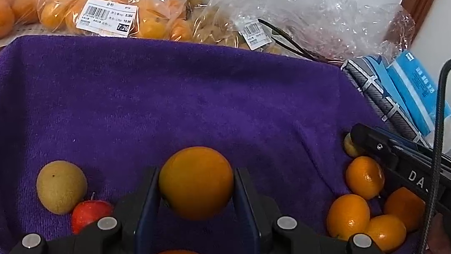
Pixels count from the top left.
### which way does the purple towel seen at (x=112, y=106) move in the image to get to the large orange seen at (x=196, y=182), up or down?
down

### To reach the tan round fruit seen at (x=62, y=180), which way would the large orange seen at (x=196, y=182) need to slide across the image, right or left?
left

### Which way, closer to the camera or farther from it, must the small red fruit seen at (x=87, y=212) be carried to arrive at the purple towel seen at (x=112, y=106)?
farther

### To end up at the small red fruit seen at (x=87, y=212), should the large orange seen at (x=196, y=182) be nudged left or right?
left

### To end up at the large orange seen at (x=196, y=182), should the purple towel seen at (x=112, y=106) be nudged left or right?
right

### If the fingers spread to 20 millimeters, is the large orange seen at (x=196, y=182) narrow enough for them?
no

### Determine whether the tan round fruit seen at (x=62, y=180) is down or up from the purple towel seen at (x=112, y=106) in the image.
down

